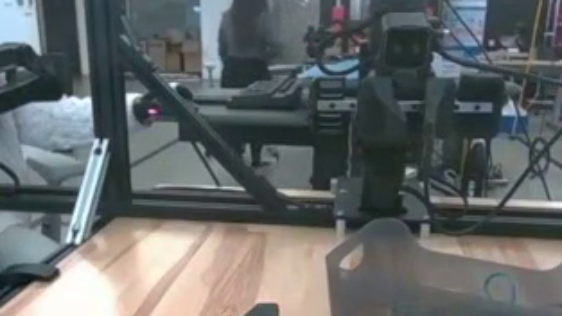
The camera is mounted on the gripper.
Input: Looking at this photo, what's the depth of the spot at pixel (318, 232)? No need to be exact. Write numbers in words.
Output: seventy-four centimetres
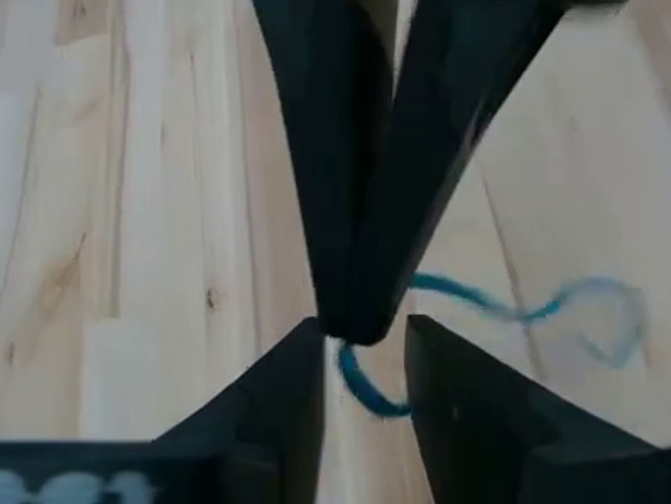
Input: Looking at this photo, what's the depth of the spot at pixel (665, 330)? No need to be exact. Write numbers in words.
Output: twenty-three centimetres
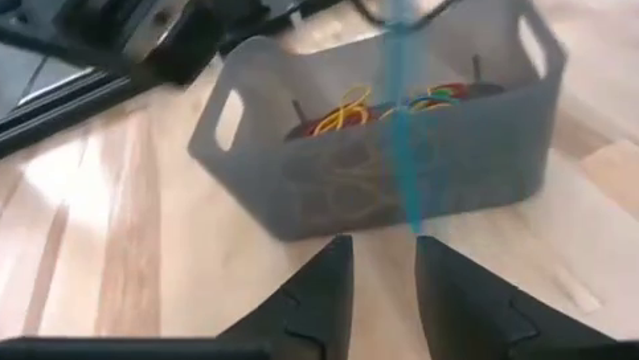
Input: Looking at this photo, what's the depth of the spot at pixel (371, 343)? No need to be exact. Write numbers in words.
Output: twenty-one centimetres
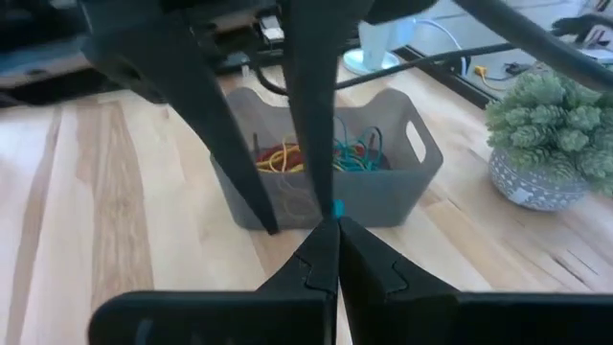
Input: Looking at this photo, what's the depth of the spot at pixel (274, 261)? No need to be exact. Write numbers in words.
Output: twenty-eight centimetres
